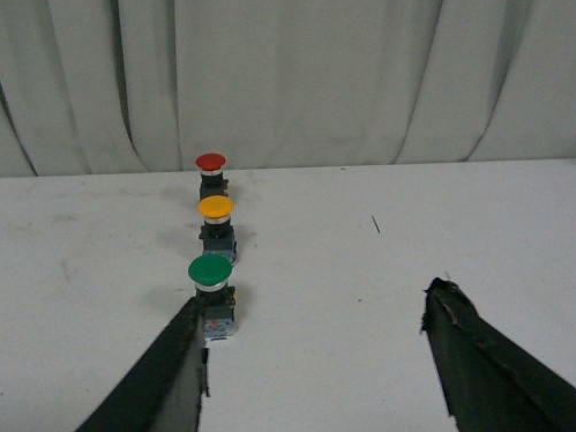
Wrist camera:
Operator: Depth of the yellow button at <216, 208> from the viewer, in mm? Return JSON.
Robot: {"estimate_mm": 481}
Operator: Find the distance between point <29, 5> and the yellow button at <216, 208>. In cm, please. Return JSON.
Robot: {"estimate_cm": 35.3}
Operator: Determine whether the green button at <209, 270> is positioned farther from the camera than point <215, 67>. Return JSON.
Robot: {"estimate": false}
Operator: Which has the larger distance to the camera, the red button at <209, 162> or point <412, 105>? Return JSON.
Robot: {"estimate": "point <412, 105>"}
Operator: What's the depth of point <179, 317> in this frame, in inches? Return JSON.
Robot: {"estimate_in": 3.5}
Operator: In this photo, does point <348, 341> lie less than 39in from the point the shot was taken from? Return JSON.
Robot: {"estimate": true}
